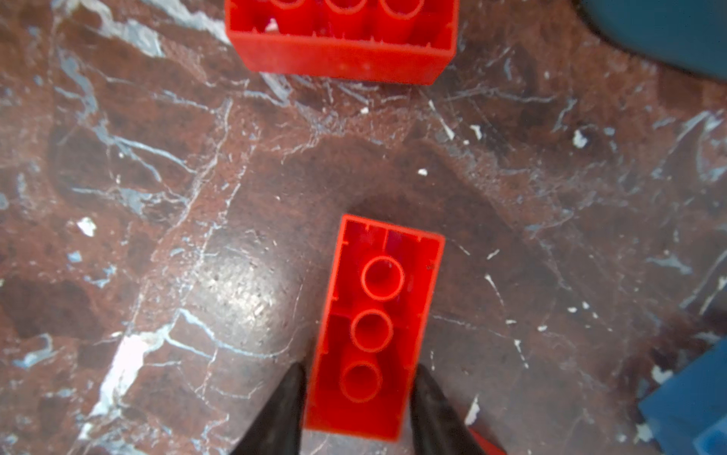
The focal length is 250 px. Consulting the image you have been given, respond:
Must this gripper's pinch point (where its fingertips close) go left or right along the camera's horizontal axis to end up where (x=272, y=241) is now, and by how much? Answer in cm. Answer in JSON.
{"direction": "left", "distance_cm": 3.0}

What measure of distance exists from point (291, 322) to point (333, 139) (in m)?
0.068

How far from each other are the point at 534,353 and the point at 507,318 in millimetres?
19

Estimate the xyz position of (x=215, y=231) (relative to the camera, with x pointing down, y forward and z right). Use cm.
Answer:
(0.1, 9.6, -5.2)

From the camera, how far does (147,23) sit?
8.8 centimetres

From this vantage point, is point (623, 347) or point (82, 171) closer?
point (82, 171)

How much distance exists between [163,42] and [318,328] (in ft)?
0.365

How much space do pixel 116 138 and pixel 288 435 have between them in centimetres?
11.0

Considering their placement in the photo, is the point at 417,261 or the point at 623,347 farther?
the point at 623,347

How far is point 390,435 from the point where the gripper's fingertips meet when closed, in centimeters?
2.1

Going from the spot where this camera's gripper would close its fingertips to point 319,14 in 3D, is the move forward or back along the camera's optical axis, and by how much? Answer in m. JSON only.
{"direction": "back", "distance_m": 0.018}

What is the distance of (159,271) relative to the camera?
96 mm

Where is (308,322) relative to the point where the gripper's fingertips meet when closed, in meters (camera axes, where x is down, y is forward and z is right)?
(-0.016, 0.007, -0.017)

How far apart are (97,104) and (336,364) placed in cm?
11.9

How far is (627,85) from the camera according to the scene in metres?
0.101

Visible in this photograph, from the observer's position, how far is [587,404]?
0.370ft

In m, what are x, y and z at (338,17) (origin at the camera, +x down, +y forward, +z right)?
(-0.056, 0.073, -0.004)

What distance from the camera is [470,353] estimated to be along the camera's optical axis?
0.107 metres

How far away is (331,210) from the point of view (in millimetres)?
98

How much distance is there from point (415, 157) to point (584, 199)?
0.237 feet

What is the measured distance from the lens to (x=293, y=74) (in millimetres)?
93

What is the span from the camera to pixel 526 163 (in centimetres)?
10.1

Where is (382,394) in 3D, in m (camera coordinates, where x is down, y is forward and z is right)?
(0.052, 0.086, 0.010)

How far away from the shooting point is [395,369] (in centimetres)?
8.6
